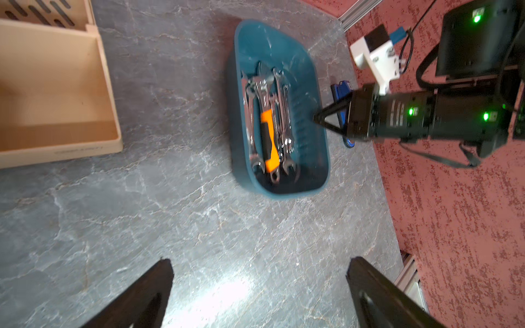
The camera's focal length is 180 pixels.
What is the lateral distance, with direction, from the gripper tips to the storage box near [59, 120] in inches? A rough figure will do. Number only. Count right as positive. -8
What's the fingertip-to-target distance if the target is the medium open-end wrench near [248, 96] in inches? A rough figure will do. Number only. 11
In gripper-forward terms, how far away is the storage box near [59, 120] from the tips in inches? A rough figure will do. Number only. 5
